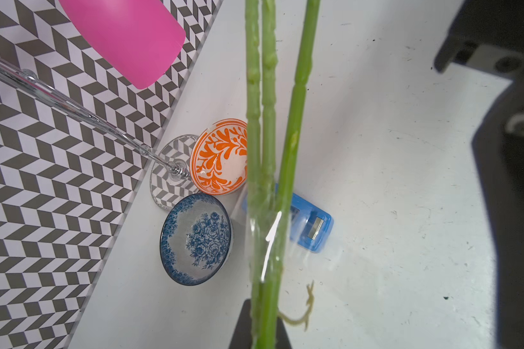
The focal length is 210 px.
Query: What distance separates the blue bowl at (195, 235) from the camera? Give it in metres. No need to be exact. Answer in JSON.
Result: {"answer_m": 0.34}
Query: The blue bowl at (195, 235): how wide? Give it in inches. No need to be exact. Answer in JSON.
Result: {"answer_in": 4}
